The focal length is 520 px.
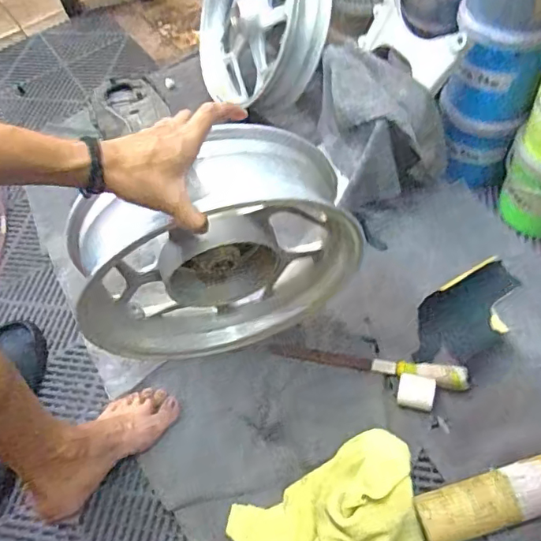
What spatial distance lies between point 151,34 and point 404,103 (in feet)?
2.886

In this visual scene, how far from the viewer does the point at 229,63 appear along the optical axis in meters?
1.197

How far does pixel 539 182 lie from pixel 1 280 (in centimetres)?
98.7

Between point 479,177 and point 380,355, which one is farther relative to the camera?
point 479,177

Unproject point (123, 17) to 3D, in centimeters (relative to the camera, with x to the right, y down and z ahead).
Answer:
(-40.6, -70.2, 142.7)

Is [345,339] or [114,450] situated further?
[345,339]

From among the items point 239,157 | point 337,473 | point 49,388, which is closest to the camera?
point 239,157

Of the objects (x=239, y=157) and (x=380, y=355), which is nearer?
(x=239, y=157)

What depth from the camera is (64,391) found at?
2.887 ft

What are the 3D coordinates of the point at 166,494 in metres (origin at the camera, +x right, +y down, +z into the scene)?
(-0.150, 0.322, 0.779)

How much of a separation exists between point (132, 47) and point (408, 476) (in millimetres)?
1243

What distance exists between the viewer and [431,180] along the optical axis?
985 millimetres

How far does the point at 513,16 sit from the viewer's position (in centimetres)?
72.5

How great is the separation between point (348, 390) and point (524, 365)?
274 millimetres

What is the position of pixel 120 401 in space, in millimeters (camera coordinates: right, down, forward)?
(-234, 202, 835)

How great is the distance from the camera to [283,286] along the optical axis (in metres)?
0.778

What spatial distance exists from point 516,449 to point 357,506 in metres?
0.258

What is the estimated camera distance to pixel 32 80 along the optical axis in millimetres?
1361

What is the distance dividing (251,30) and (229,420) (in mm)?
760

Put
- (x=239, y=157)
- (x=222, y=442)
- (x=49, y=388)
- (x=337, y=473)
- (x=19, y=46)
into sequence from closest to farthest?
(x=239, y=157), (x=337, y=473), (x=222, y=442), (x=49, y=388), (x=19, y=46)

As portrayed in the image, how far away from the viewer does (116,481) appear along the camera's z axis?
0.794m

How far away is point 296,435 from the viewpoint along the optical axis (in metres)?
0.795

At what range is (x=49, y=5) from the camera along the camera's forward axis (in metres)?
1.483
